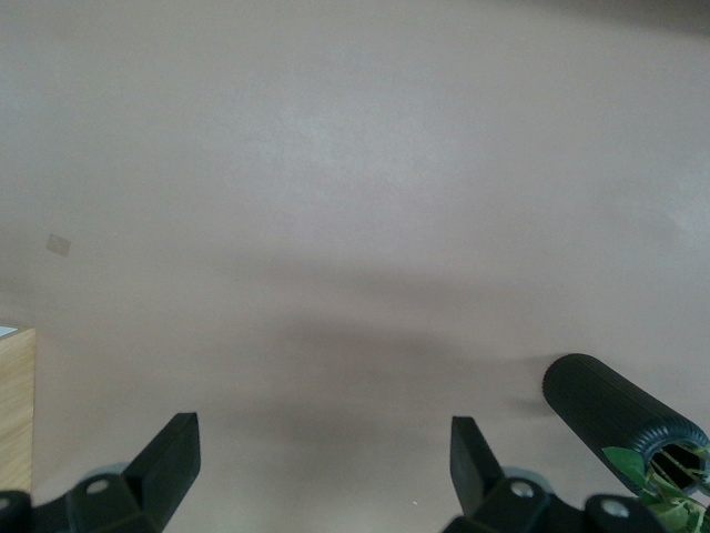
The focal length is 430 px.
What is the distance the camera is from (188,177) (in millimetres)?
561

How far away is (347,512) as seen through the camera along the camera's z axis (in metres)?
0.639

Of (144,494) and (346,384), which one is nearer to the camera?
(144,494)

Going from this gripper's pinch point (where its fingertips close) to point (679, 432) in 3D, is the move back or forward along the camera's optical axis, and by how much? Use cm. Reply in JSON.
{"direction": "forward", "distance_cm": 25.7}

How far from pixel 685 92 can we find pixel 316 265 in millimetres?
534

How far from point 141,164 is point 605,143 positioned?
611 millimetres

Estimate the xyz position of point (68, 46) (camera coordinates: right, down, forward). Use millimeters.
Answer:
(-363, -278, 533)

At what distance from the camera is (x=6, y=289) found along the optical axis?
1.898ft

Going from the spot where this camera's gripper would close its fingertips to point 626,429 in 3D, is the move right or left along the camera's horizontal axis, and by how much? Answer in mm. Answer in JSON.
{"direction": "right", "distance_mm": 290}

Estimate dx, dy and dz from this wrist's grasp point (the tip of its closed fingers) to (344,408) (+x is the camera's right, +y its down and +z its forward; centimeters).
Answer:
(-0.8, 14.0, 44.9)

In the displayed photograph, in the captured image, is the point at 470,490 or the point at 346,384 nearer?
the point at 470,490

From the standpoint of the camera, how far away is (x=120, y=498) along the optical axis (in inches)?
3.99

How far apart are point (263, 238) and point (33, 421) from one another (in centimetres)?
42.6

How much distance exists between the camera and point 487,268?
1.926 ft

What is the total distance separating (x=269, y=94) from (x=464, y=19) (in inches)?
10.43

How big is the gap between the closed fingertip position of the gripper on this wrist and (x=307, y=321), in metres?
0.434

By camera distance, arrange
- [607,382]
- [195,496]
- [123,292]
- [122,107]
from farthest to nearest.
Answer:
[195,496] → [123,292] → [122,107] → [607,382]

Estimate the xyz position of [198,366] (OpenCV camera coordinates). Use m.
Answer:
(-0.224, 0.138, 0.600)

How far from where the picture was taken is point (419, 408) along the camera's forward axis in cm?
61.6

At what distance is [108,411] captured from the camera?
23.89 inches

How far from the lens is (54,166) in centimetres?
55.5

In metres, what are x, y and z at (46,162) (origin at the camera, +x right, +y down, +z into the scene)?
(-0.407, -0.138, 0.555)

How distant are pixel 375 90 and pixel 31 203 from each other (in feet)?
1.562

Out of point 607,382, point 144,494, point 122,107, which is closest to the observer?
point 144,494

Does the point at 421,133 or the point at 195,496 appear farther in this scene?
the point at 195,496

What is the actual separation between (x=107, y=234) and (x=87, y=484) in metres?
0.531

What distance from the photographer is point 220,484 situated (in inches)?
24.71
